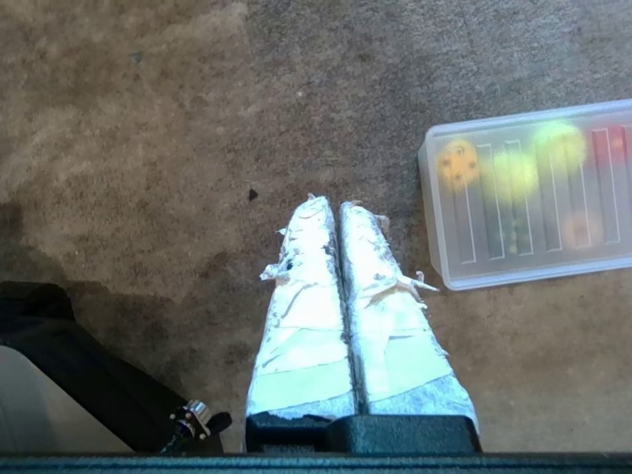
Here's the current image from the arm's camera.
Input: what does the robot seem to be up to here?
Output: maybe reaching toward a plastic container
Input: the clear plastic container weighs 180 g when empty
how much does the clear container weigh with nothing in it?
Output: 180 g
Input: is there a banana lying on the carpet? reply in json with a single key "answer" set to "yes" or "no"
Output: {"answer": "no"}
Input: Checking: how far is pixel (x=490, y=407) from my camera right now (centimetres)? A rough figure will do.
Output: approximately 57 centimetres
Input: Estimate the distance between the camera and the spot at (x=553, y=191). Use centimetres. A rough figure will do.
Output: approximately 50 centimetres
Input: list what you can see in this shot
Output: gripper fingers, plastic container, colorful round items, brown carpet, black and grey object
